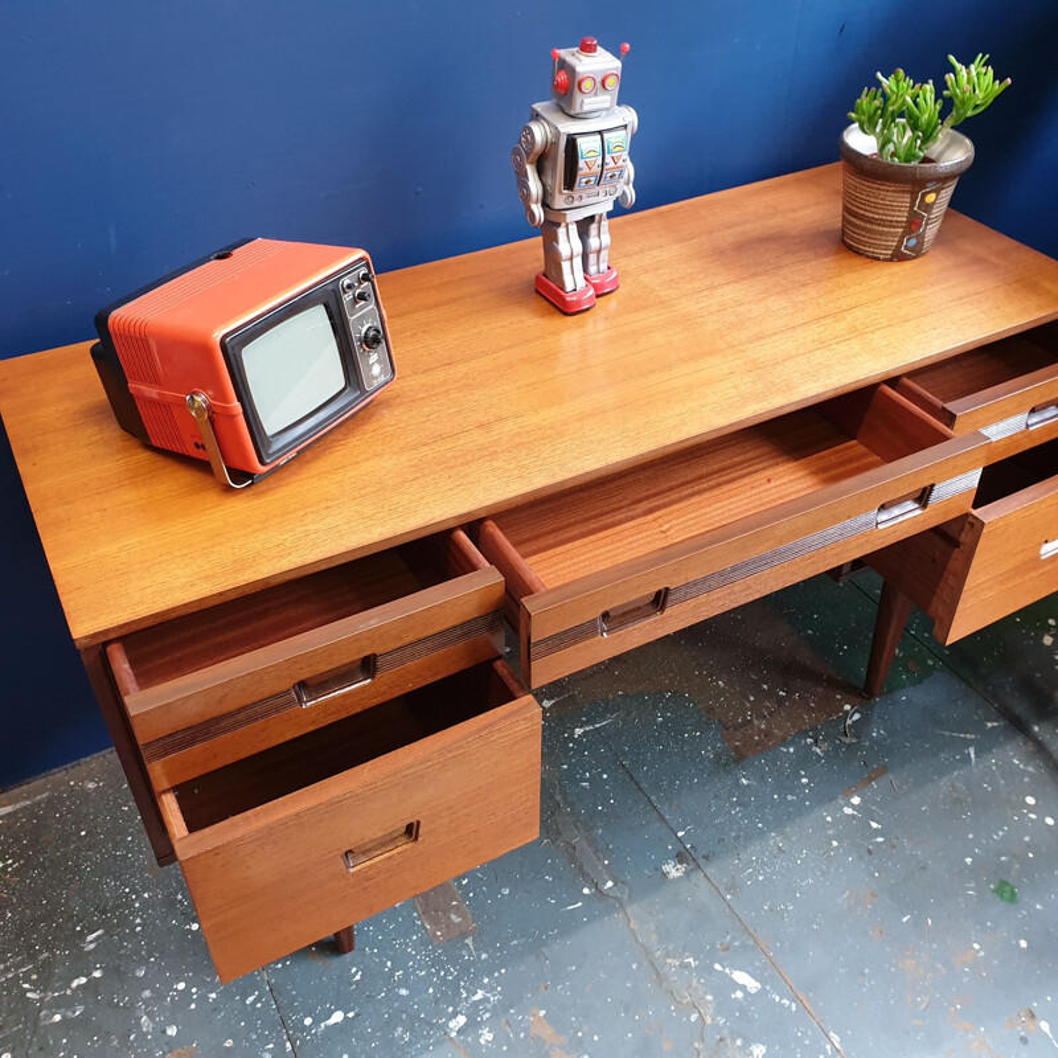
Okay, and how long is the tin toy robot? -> 28 cm
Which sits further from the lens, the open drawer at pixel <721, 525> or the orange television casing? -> the open drawer
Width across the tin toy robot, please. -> 12 cm
